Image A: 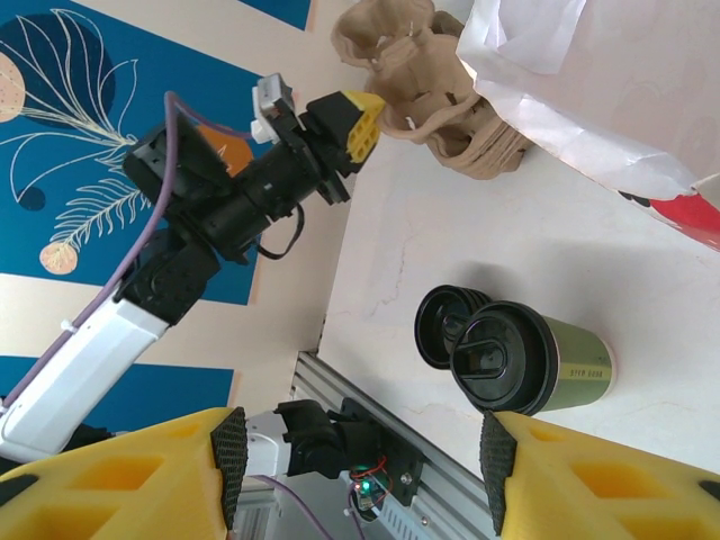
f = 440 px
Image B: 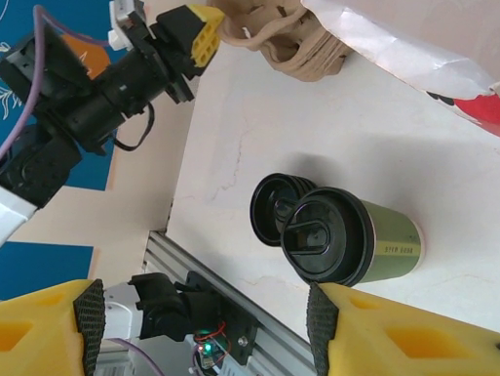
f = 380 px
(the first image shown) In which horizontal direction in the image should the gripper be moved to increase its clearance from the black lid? Left
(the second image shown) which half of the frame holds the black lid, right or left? Right
